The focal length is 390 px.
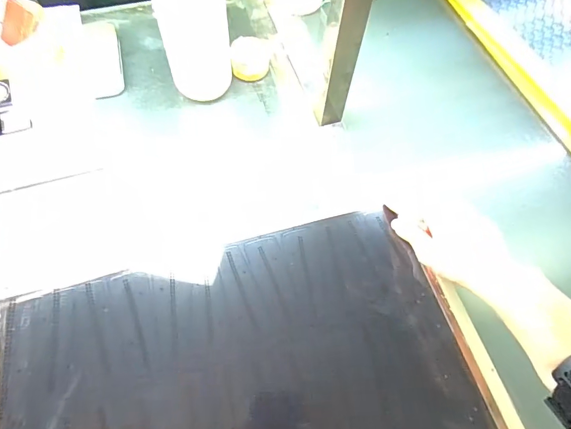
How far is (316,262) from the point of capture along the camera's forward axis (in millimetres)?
406

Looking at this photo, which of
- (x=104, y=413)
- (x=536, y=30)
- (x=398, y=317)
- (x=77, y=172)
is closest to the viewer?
(x=104, y=413)

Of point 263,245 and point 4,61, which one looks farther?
point 4,61

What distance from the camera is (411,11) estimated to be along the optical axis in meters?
0.63

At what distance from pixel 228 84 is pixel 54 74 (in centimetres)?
21.3

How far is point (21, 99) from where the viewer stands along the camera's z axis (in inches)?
18.64

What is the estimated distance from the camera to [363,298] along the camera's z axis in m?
0.39

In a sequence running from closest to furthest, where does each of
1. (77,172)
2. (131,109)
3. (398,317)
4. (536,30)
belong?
(398,317), (77,172), (131,109), (536,30)

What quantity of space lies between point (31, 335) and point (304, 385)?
0.803 ft

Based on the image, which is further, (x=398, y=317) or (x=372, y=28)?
(x=372, y=28)

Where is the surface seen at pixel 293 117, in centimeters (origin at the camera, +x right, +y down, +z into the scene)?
(1.1, -13.1, 52.4)

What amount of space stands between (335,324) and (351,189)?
20.7cm

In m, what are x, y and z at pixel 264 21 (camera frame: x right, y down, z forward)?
(-0.032, -0.287, 0.580)

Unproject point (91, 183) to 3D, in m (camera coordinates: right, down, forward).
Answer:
(-0.221, -0.035, 0.444)

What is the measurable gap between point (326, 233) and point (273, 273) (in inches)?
2.93

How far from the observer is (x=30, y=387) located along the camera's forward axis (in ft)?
1.07

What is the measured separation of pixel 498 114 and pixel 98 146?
521mm

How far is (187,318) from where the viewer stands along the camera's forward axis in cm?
37.5

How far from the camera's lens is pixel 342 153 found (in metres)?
0.53

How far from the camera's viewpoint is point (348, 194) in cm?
52.3

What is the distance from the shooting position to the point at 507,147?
51.3 cm

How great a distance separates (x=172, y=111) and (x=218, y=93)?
0.06 meters
